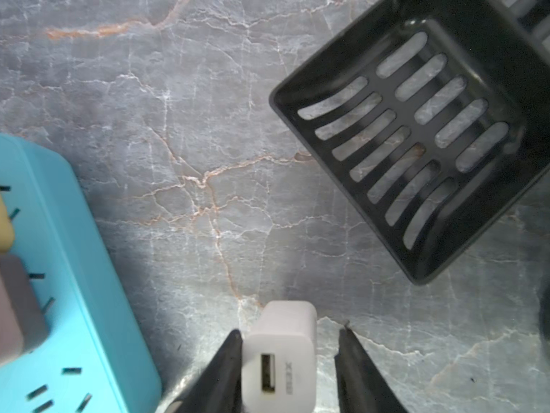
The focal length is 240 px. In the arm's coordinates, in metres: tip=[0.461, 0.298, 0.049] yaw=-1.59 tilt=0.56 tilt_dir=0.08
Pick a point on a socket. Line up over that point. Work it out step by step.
Socket: pixel (66, 297)
Where the gripper would land: (292, 316)
Gap right in the picture ~ -0.097 m
Gap up in the picture ~ 0.015 m
Picture right, in the arm's axes = (cos(yaw), sin(yaw)) = (cos(-1.59), sin(-1.59)) = (-0.019, -1.000)
Picture up, in the arm's axes = (-sin(yaw), cos(yaw)) = (1.000, -0.019)
Move = gap right * picture right + gap up * picture up = -0.097 * (-0.019, -1.000) + 0.015 * (1.000, -0.019) = (0.017, 0.097) m
New position = tip + move = (0.461, 0.298) + (0.017, 0.097) = (0.478, 0.395) m
Distance to move = sqrt(0.017**2 + 0.097**2) = 0.098 m
Lined up already (within 0.02 m)? 0.098 >= 0.02, so no
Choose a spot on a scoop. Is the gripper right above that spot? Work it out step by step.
Scoop: pixel (545, 122)
Where the gripper would land: (292, 316)
Gap right in the picture ~ 0.120 m
Gap up in the picture ~ 0.092 m
Picture right, in the arm's axes = (cos(yaw), sin(yaw)) = (cos(-1.59), sin(-1.59)) = (-0.019, -1.000)
Picture up, in the arm's axes = (-sin(yaw), cos(yaw)) = (1.000, -0.019)
Move = gap right * picture right + gap up * picture up = 0.120 * (-0.019, -1.000) + 0.092 * (1.000, -0.019) = (0.090, -0.122) m
New position = tip + move = (0.461, 0.298) + (0.090, -0.122) = (0.551, 0.176) m
Distance to move = sqrt(0.090**2 + (-0.122)**2) = 0.152 m
Lined up (within 0.02 m)? 0.152 >= 0.02, so no
